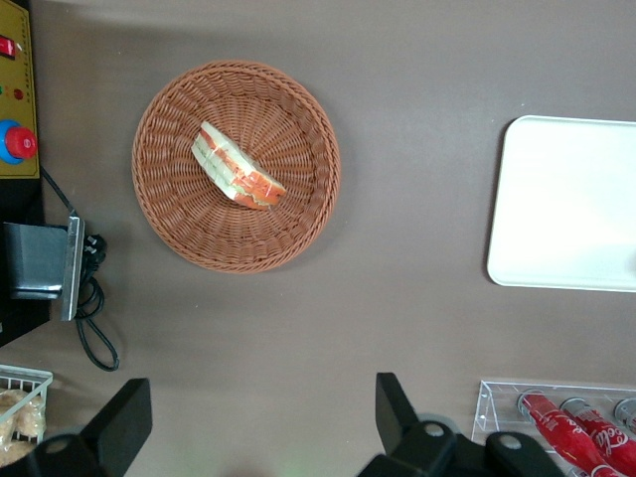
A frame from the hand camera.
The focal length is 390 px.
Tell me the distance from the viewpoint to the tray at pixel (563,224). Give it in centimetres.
Roughly 61.2 centimetres.

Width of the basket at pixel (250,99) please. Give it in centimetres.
About 29.1 centimetres, judging by the image.

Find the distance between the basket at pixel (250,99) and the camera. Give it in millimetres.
It's roughly 561 millimetres from the lens.

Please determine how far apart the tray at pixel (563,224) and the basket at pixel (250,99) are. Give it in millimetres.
Just about 525 millimetres.

